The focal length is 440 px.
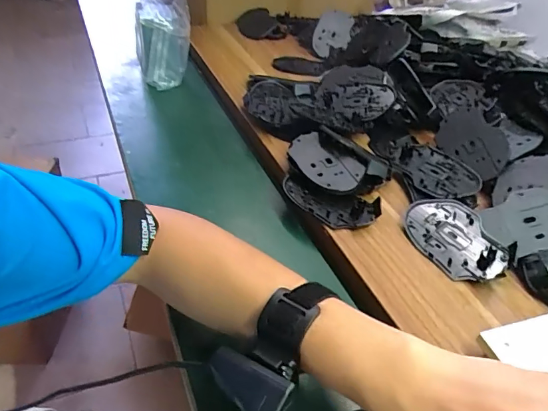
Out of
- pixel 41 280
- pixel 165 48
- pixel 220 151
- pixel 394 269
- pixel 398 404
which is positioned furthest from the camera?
pixel 165 48

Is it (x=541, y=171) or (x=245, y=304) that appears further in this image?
(x=541, y=171)

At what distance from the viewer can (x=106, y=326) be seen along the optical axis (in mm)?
1209

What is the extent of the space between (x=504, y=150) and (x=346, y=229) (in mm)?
233

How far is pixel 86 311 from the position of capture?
3.997ft

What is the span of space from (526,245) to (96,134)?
1930 mm

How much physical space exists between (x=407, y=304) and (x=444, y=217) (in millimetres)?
121

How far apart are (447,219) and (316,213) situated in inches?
5.55

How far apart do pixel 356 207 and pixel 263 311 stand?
217 mm

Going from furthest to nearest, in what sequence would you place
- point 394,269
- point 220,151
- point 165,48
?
point 165,48, point 220,151, point 394,269

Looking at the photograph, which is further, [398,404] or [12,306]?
[12,306]

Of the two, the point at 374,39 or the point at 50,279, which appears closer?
the point at 50,279

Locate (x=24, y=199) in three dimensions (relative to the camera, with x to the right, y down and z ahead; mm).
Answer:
(-165, -4, 292)

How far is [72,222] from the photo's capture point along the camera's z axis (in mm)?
307

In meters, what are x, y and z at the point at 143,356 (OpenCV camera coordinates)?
(-0.322, 0.372, 1.089)

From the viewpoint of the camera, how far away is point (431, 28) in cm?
97.1

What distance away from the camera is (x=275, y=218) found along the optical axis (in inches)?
20.35

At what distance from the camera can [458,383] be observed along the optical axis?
25.5 centimetres

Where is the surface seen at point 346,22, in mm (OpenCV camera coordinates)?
(134, -341, 822)

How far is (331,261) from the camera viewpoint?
47.7 centimetres

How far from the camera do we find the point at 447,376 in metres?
0.260

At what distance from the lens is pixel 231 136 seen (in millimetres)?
634

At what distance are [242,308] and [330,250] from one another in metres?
0.173
